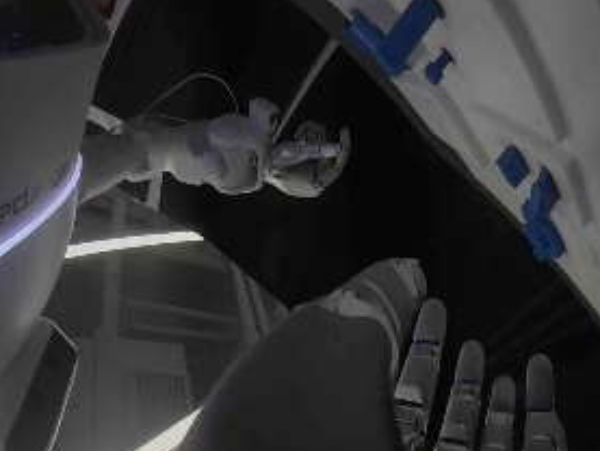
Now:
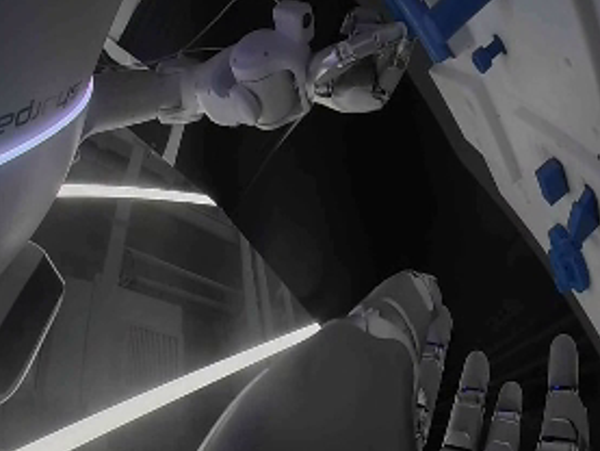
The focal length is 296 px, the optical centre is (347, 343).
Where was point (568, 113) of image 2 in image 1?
[515, 108]
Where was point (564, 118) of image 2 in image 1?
[513, 111]
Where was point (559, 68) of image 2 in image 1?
[500, 72]
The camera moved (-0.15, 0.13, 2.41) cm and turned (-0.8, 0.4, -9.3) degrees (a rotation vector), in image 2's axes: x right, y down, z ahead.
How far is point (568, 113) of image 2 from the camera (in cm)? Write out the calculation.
In image 1: (515, 108)
Lens distortion: too large to triangulate
Depth by eye ≈ 11.0 cm
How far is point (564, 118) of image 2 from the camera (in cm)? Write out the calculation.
In image 1: (513, 111)
Lens distortion: too large to triangulate
Depth by eye ≈ 11.7 cm
